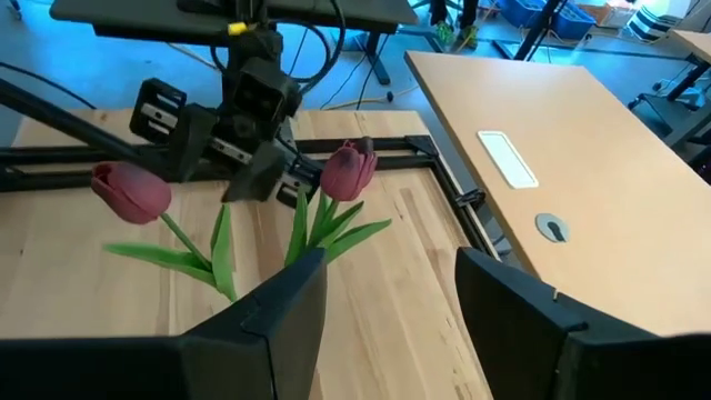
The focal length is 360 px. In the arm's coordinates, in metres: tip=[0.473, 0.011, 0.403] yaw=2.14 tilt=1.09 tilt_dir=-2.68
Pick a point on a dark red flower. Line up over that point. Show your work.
Dark red flower: at (134, 192)
Where the gripper would land: below the image
Error right in the image ≈ -0.137 m
Error up in the image ≈ 0.094 m
Image right, in the arm's axes = (cos(yaw), sin(yaw)) = (cos(2.14), sin(2.14)) = (-0.539, 0.842)
Image up, in the arm's axes = (-sin(yaw), cos(yaw)) = (-0.842, -0.539)
Move = error right × image right + error up × image up = -0.137 × (-0.539, 0.842) + 0.094 × (-0.842, -0.539) = (-0.005, -0.166) m
Target = tip + move = (0.473, 0.011) + (-0.005, -0.166) = (0.468, -0.155) m
Distance to move = √((-0.005)² + (-0.166)²) = 0.166 m
Lined up to begin with (within 0.02 m)? 0.166 ≥ 0.02, so no
